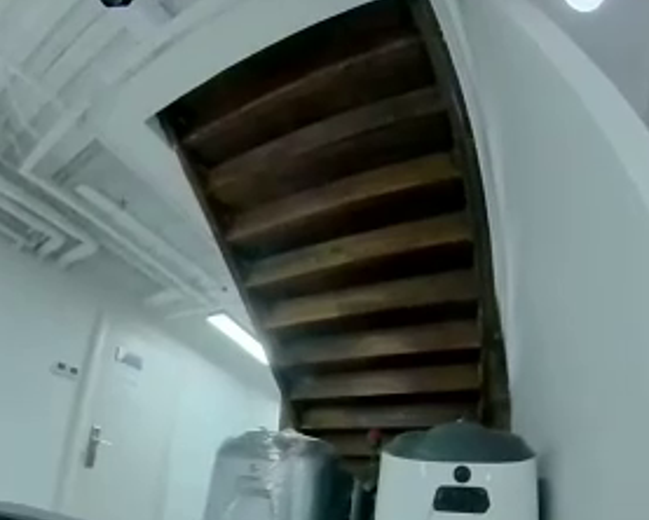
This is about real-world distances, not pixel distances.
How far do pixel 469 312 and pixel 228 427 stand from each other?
2.74 m

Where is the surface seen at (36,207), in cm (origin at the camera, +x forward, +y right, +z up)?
(165.4, -156.9, 42.7)

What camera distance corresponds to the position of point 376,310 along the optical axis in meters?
1.83

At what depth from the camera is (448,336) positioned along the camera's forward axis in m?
1.84

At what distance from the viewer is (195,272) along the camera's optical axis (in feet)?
8.01

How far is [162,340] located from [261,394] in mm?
1745

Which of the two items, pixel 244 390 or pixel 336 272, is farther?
pixel 244 390

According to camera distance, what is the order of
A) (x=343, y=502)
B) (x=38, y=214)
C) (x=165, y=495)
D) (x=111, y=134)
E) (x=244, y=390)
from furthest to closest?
(x=244, y=390), (x=165, y=495), (x=38, y=214), (x=111, y=134), (x=343, y=502)

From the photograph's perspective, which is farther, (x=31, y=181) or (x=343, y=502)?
(x=31, y=181)

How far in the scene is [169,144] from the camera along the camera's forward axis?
5.457 feet

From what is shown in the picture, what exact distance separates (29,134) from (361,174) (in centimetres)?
179.3

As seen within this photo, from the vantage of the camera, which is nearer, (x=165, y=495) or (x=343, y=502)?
(x=343, y=502)

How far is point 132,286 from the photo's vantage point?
8.777 feet

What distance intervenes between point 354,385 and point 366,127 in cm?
136.0

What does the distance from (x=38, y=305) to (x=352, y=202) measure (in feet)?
6.67

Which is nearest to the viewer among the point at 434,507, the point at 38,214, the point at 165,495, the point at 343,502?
the point at 434,507

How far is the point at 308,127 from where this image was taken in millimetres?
1679

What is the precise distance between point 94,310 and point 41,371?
66.0 centimetres

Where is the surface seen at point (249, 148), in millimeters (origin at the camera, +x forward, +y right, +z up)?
(1765, -337, 548)

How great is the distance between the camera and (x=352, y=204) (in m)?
1.70

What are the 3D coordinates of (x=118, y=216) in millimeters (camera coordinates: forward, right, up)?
(1897, -1159, 320)

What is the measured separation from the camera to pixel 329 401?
217.1cm

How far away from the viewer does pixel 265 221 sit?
5.902 ft
